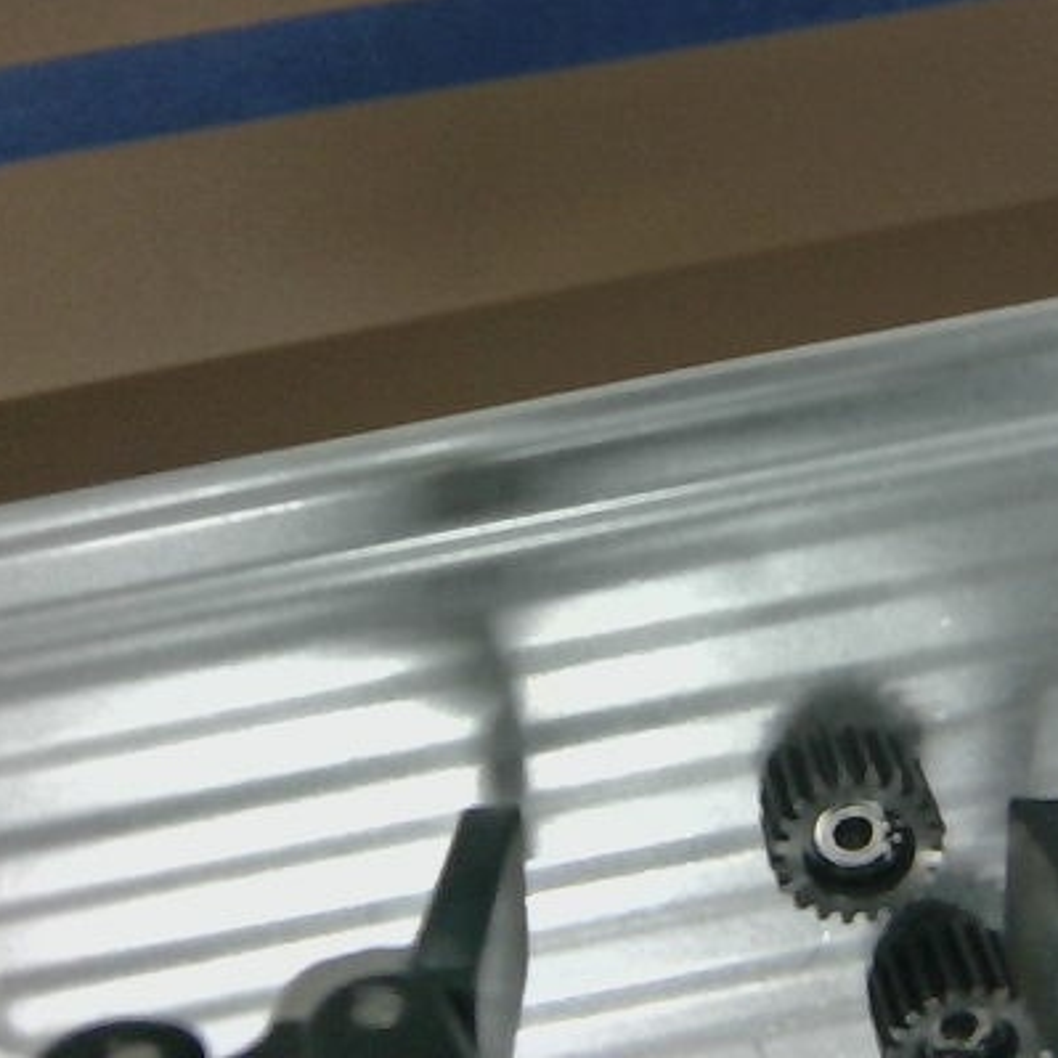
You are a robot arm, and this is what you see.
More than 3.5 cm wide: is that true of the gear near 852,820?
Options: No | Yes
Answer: No
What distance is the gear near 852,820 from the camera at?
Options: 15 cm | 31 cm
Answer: 15 cm
